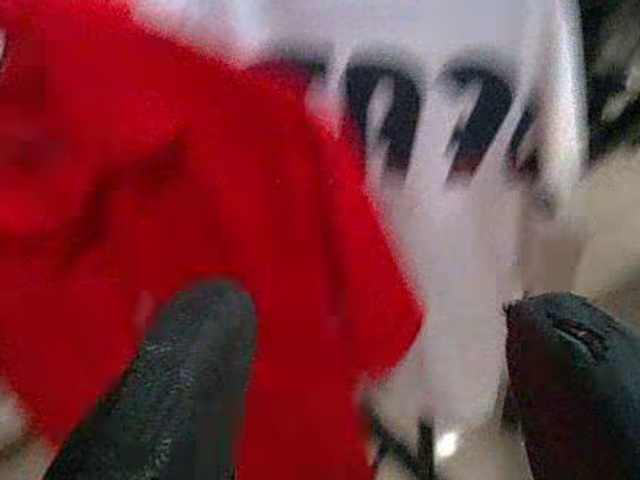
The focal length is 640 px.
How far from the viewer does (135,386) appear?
0.070 metres

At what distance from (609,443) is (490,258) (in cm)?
49.4

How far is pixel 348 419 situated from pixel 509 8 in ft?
1.037

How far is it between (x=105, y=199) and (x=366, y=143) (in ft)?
0.678

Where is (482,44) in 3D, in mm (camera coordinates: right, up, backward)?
(112, 135, -443)

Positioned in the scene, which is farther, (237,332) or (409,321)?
(409,321)

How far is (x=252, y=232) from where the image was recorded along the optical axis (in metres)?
0.384

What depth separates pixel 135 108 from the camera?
339mm

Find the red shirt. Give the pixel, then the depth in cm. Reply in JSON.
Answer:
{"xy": [119, 219], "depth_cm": 38.9}

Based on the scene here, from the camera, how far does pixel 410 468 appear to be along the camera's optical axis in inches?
36.34

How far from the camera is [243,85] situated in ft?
1.096

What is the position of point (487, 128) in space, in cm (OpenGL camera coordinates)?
(12.5, 8.3, -47.8)

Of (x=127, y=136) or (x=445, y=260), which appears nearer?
(x=127, y=136)

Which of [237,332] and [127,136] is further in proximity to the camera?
[127,136]

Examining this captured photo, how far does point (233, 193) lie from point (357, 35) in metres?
0.158

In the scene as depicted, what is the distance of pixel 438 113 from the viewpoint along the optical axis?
474 millimetres

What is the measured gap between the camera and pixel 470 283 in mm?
564

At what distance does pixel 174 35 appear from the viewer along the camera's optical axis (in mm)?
327
